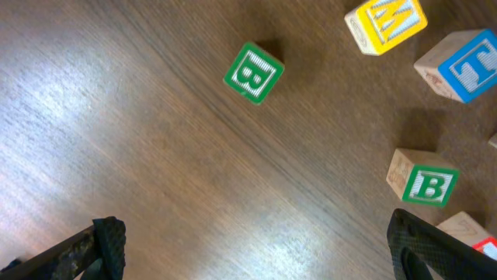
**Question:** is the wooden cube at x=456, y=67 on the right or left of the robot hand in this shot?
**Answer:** Right

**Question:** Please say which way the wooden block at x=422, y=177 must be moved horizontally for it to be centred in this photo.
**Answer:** Left

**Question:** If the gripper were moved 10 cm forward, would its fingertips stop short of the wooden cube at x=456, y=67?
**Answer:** Nope

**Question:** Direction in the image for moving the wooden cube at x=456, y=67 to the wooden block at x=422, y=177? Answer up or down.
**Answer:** Down

